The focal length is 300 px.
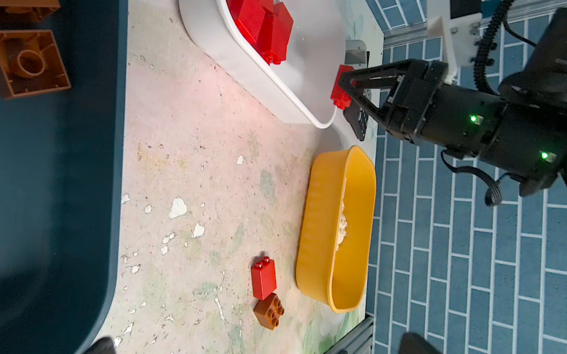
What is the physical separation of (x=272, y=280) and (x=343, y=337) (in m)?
0.375

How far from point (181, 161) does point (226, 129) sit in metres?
0.070

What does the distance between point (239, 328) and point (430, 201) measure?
0.633 m

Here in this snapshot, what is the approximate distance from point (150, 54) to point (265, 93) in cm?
13.3

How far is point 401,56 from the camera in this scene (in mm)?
879

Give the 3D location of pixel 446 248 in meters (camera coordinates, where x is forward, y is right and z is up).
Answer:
(0.780, 0.401, -0.167)

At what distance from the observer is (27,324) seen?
0.165 metres

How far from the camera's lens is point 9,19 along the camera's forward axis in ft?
0.523

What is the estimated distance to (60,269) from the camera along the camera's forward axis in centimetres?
18.0

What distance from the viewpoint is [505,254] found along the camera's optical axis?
2.357ft

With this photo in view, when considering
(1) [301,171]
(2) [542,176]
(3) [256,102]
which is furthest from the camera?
(1) [301,171]

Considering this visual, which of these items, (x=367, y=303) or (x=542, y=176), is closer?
(x=542, y=176)

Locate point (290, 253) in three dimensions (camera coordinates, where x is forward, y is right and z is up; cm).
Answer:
(45.7, 0.8, -11.0)

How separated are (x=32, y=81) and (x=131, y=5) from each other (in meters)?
0.103

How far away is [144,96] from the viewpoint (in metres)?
0.243

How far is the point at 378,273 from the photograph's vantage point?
855 millimetres

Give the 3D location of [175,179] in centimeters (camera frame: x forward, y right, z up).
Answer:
(27.2, -10.3, -0.3)

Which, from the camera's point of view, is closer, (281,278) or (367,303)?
(281,278)

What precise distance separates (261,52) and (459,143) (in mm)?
217

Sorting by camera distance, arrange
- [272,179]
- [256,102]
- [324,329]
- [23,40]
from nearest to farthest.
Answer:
[23,40]
[256,102]
[272,179]
[324,329]

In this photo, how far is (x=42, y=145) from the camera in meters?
0.179

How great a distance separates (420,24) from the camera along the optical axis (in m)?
0.843

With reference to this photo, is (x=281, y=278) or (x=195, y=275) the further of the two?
(x=281, y=278)
